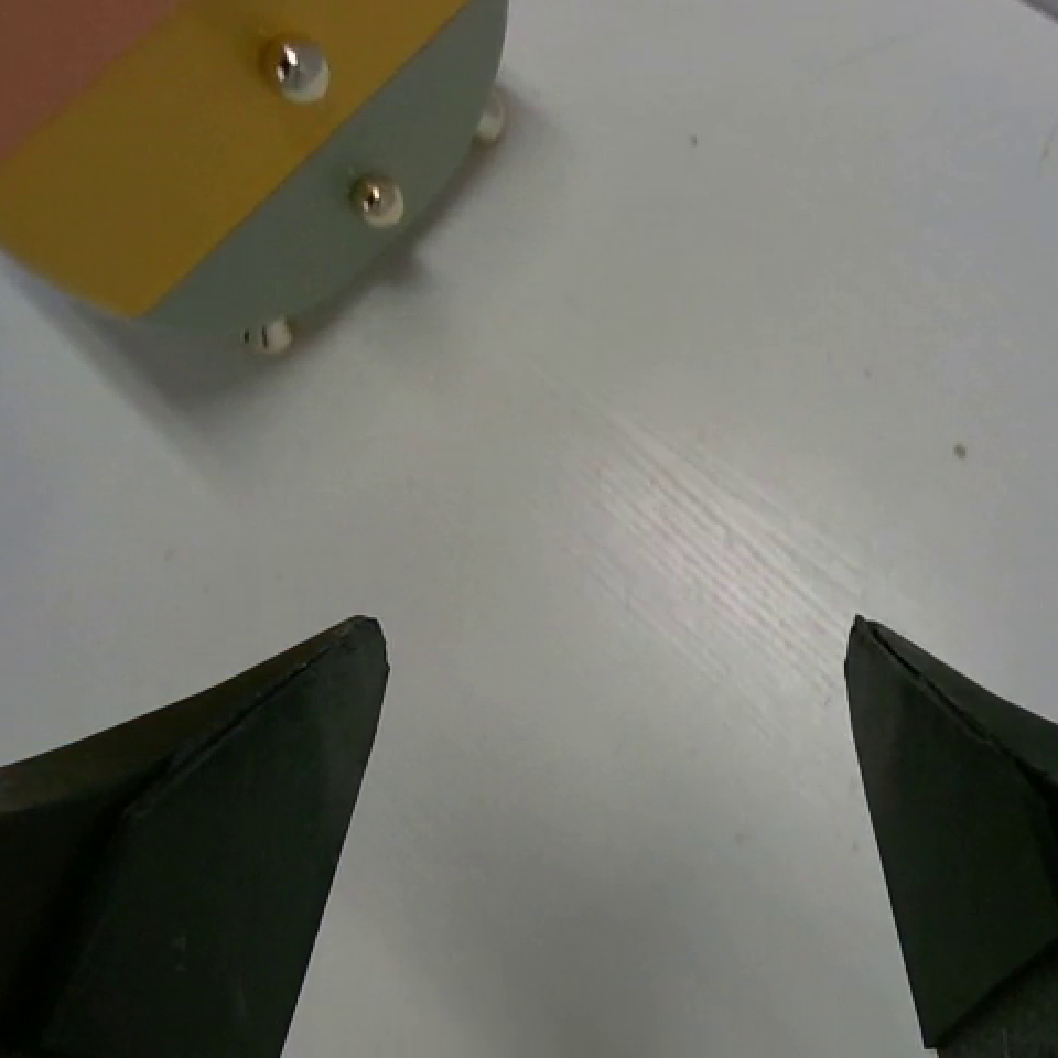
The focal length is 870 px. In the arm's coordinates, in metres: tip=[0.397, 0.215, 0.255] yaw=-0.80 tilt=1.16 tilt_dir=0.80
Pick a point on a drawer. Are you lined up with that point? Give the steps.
Drawer: pixel (117, 197)
Where the gripper would land if lowered vertically: (677, 727)
Error right in the image ≈ -0.177 m
Error up in the image ≈ 0.162 m
Image right, in the arm's axes = (cos(yaw), sin(yaw)) = (cos(-0.80), sin(-0.80)) = (0.697, -0.717)
Image up, in the arm's axes = (-sin(yaw), cos(yaw)) = (0.717, 0.697)
Move = error right × image right + error up × image up = -0.177 × (0.697, -0.717) + 0.162 × (0.717, 0.697) = (-0.007, 0.240) m
Target = tip + move = (0.397, 0.215) + (-0.007, 0.240) = (0.390, 0.455) m
Distance to move = √((-0.007)² + 0.240²) = 0.240 m
Lined up (within 0.02 m)? 0.240 ≥ 0.02, so no
